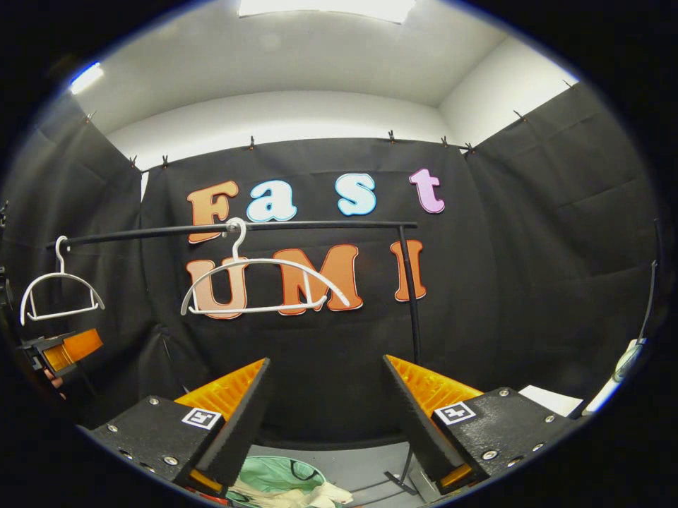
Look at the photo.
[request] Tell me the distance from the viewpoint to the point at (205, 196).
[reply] 99.5 centimetres
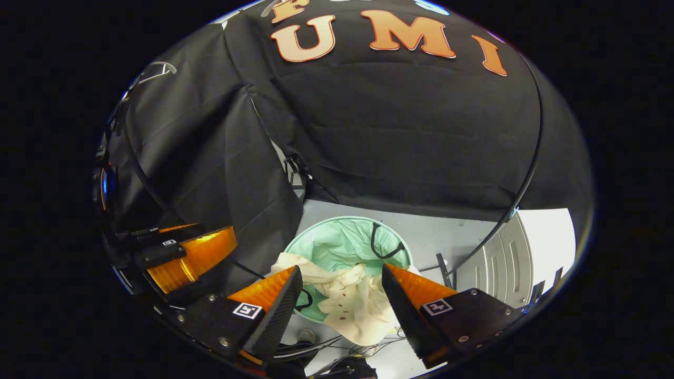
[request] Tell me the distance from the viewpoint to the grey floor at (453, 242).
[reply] 89.5 centimetres
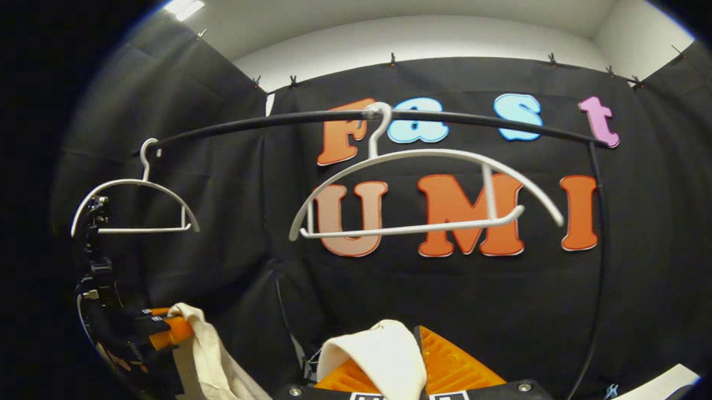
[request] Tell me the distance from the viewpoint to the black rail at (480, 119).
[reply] 31.9 centimetres
